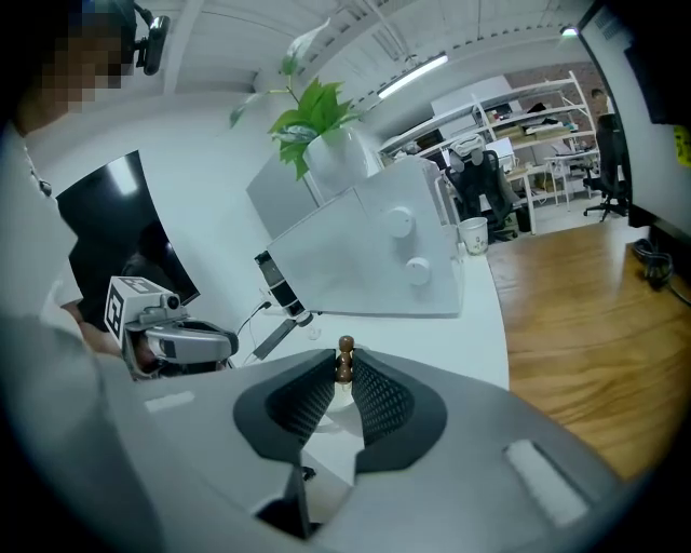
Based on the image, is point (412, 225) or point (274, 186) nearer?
point (412, 225)

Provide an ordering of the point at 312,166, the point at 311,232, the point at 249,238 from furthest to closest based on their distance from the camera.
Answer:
the point at 249,238
the point at 311,232
the point at 312,166

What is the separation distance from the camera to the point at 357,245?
0.906ft

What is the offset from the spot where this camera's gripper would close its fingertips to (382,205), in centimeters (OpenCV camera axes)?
(5.8, -14.6, 10.8)

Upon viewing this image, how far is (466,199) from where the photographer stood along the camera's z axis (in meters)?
1.33

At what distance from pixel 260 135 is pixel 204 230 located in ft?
3.31

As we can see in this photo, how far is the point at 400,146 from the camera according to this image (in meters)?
2.75

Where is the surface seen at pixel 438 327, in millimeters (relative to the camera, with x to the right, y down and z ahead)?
(158, 95, 249)

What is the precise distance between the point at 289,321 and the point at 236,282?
650 mm

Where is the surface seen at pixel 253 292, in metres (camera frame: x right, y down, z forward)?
(-0.622, 0.133, 1.004)

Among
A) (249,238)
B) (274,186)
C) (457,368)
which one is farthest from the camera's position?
(249,238)

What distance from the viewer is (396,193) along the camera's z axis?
19.5 cm

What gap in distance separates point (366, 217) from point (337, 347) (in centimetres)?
26.5

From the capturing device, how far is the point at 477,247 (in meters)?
0.33

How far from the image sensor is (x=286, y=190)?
0.84 m

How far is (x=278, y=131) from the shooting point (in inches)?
8.22

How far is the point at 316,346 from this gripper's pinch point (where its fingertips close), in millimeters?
293

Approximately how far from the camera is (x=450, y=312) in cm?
23.9

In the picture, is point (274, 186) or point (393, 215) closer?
point (393, 215)

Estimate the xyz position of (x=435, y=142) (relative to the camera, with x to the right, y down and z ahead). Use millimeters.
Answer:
(2092, -3048, 2922)

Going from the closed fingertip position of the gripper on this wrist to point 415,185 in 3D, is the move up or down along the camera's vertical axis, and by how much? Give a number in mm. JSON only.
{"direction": "up", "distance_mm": 159}

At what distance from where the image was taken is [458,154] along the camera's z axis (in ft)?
3.49

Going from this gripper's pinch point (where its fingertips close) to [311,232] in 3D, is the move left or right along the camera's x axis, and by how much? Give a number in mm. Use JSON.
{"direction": "left", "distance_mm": 64}

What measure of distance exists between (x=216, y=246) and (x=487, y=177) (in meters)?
2.19

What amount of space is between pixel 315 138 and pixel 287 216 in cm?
82.4

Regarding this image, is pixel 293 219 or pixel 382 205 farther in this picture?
pixel 293 219

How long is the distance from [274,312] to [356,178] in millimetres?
628
